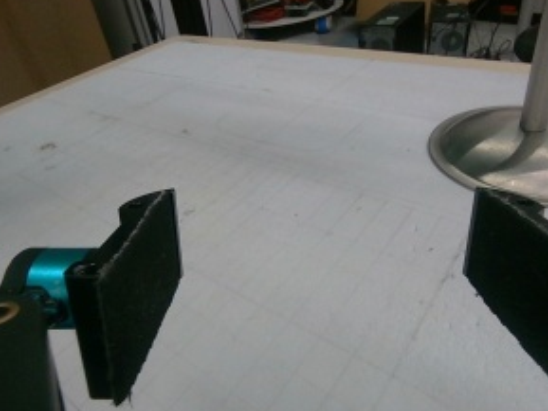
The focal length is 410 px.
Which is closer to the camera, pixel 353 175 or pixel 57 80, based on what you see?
pixel 353 175

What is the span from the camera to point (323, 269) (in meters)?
0.250

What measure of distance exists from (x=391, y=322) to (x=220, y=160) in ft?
0.717

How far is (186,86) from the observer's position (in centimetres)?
54.1

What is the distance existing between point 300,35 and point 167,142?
2.973m

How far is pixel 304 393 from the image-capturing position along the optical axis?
191 millimetres

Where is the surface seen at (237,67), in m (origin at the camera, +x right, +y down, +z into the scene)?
(-0.050, -0.193, 0.572)

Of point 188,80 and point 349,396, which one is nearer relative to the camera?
point 349,396

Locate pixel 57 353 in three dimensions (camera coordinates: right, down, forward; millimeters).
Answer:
(-119, 82, 230)

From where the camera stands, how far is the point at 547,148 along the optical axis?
295mm

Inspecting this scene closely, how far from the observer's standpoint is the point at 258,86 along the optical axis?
0.504m

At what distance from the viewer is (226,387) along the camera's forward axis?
7.84 inches

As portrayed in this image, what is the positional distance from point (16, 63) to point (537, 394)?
2.166 metres

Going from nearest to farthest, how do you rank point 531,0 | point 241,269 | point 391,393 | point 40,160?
point 391,393
point 241,269
point 40,160
point 531,0

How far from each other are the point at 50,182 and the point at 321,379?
31.7 centimetres

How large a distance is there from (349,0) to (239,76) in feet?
10.443

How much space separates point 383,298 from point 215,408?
0.103m

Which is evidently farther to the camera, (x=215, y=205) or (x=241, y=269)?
(x=215, y=205)

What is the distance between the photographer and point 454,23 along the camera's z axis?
1.688 m

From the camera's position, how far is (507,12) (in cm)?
247.9

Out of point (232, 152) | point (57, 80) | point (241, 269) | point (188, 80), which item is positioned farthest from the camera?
point (57, 80)

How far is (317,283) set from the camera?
0.792 feet

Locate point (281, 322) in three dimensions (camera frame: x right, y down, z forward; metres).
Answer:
(0.004, 0.063, 0.224)
